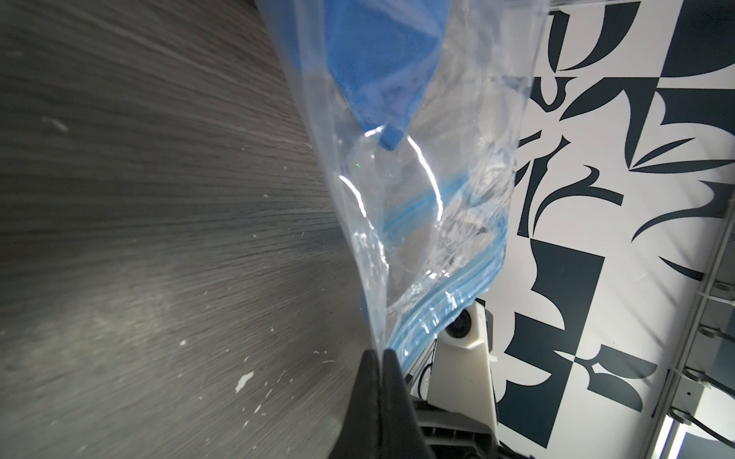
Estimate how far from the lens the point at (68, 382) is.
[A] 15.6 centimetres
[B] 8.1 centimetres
[B] 8.1 centimetres
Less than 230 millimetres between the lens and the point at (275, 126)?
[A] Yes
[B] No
[A] Yes
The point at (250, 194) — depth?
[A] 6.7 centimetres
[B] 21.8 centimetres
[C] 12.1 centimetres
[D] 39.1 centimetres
[C] 12.1 centimetres
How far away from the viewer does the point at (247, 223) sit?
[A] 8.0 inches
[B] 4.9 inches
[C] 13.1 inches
[B] 4.9 inches
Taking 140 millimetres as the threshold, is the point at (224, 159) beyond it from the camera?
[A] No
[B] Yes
[A] No
